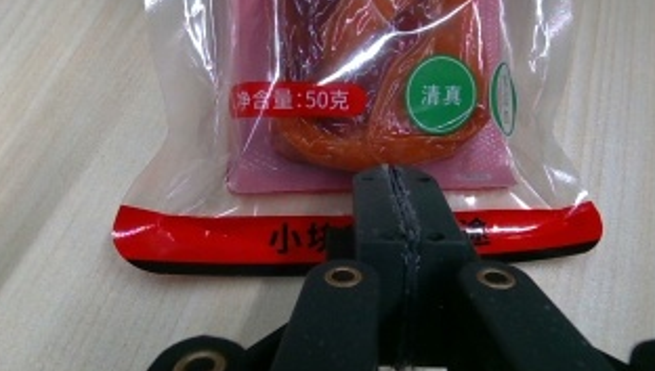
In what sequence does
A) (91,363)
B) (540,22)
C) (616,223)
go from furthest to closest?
(540,22)
(616,223)
(91,363)

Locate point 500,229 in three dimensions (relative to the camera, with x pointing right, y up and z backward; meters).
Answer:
(0.041, -0.010, -0.105)

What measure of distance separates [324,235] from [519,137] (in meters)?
0.07

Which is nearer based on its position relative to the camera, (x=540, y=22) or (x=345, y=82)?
(x=345, y=82)

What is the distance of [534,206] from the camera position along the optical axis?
11.8 cm

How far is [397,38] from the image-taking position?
107 millimetres

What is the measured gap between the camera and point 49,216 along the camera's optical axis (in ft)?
0.36

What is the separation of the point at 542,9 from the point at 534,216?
74 mm

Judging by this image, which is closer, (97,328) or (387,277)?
(387,277)

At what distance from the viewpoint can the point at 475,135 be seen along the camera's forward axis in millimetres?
108

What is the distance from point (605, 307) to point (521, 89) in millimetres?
65

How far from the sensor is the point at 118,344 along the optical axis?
0.10 m

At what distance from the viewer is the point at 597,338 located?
0.354ft

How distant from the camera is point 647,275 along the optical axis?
11.5cm

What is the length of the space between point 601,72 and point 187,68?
128 mm

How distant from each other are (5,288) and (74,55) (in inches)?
2.48

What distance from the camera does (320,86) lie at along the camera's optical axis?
0.344 ft

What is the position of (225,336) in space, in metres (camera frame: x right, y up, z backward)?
(-0.022, -0.033, -0.102)

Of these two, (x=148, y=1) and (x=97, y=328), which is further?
(x=148, y=1)

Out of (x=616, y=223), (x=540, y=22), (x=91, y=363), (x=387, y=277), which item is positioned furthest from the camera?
(x=540, y=22)

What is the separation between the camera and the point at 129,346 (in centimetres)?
10.0

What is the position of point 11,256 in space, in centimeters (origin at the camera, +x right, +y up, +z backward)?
(-7.0, -1.6, -10.5)
